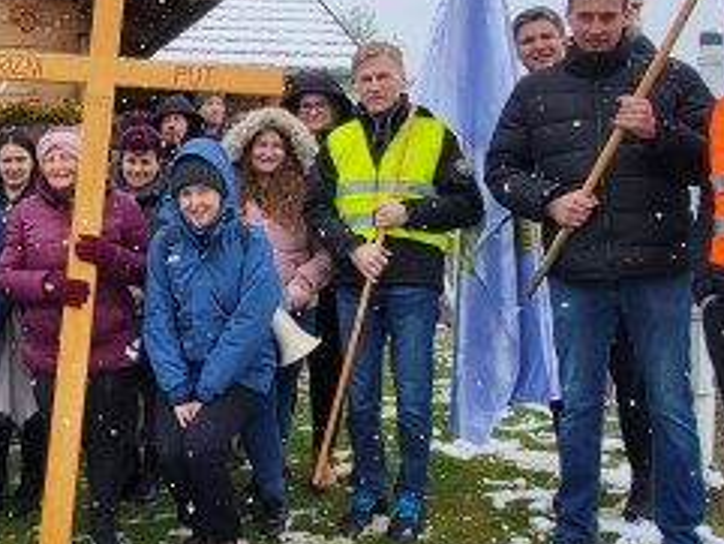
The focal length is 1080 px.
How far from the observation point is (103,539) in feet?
15.8

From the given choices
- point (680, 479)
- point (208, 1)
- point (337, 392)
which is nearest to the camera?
point (680, 479)

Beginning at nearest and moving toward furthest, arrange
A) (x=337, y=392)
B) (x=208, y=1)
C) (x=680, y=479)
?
(x=680, y=479) → (x=337, y=392) → (x=208, y=1)

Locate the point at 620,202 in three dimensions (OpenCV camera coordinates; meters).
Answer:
(0.93, -0.28, 4.66)

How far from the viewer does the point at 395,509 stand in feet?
17.2

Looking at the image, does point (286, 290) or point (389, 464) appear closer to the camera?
point (286, 290)

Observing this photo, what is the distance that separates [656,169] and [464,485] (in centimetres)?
229

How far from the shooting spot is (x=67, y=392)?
14.8 feet

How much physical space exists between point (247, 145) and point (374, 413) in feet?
4.65

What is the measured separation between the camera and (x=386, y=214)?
16.2 ft

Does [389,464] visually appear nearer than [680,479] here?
No

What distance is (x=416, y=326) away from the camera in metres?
5.16

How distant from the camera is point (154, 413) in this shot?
4905 millimetres

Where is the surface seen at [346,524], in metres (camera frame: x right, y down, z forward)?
(-0.11, 1.16, 5.32)

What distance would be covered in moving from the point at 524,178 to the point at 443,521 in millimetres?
1778

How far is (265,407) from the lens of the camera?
16.6 feet

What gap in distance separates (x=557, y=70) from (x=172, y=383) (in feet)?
6.72

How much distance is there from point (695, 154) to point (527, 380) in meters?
1.68

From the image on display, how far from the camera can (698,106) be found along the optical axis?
4.79 meters

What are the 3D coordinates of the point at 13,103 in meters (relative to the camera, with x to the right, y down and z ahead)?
(-2.90, -1.42, 8.77)

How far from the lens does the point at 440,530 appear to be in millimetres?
5417

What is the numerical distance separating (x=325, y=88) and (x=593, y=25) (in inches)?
57.8

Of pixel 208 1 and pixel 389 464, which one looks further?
pixel 208 1
